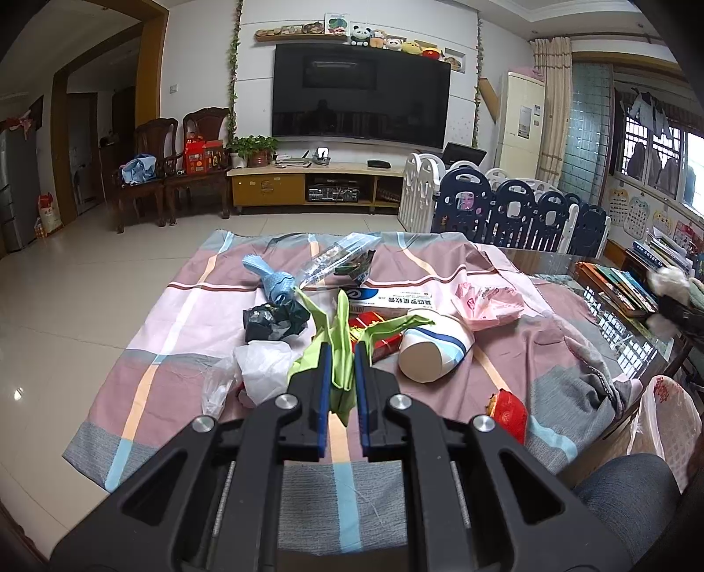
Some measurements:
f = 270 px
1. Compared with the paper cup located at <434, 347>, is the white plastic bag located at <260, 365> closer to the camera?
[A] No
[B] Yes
[B] Yes
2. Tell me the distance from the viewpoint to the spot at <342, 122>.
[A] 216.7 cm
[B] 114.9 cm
[A] 216.7 cm
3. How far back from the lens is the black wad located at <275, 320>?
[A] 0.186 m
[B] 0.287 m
[B] 0.287 m
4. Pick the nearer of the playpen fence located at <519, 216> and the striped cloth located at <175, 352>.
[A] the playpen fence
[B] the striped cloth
[B] the striped cloth
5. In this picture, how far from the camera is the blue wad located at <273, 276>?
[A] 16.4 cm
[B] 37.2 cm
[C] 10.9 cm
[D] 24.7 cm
[B] 37.2 cm
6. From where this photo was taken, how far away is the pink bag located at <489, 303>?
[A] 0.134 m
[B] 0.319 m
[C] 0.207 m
[B] 0.319 m
